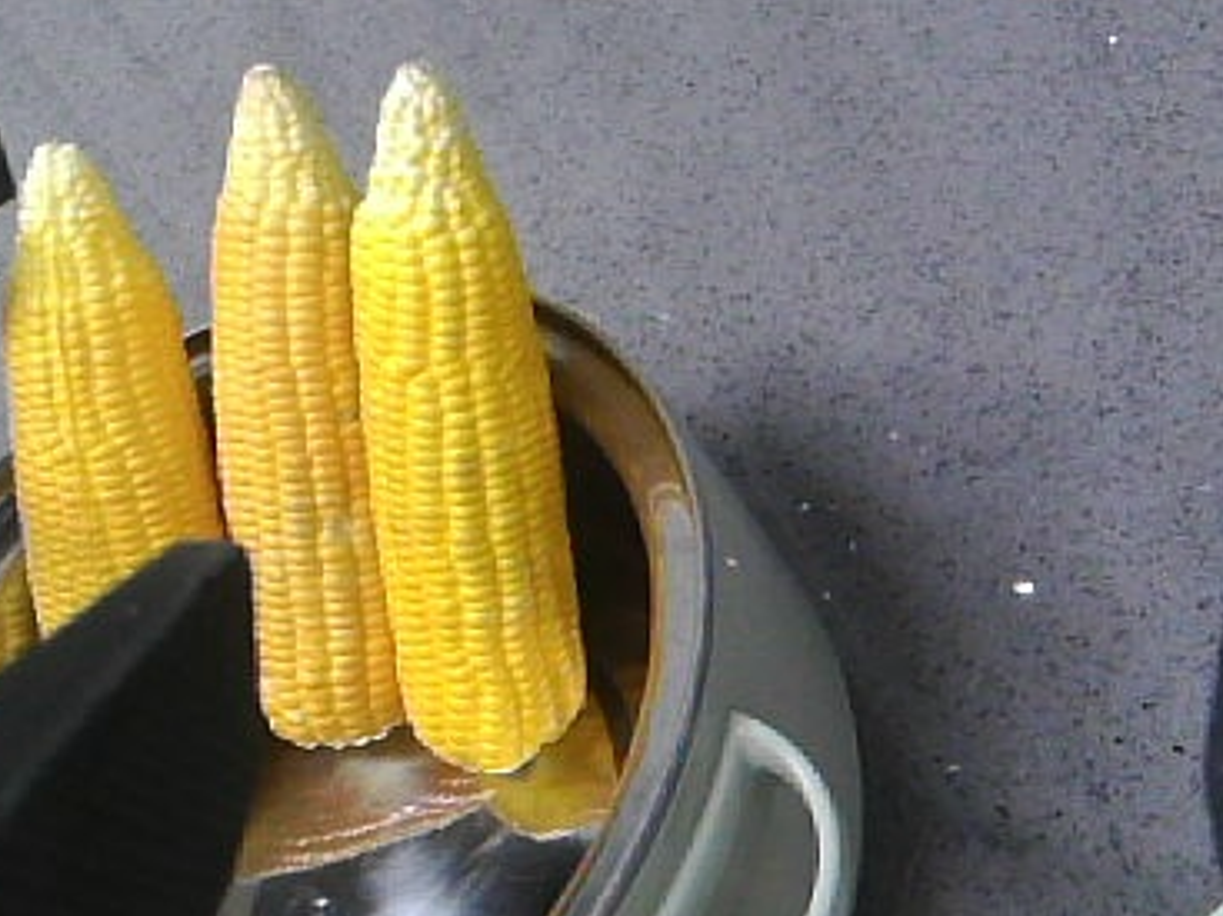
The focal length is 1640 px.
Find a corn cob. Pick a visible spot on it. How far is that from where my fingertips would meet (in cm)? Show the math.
Where the fingertips would meet: at (749, 666), depth ≈ 12.0 cm
Corn cob: at (278, 251), depth ≈ 39.7 cm
Forward = object depth - fingertip depth = 39.7 - 12.0 = 27.7 cm
Right of the fingertips ≈ -11.4 cm
Down from the fingertips ≈ -3.1 cm
Distance = sqrt(forward^2 + right^2 + down^2) = sqrt(27.7^2 + (-11.4)^2 + (-3.1)^2) = 30.1 cm
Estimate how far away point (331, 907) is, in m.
0.44
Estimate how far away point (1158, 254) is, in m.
0.55
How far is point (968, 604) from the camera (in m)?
0.48
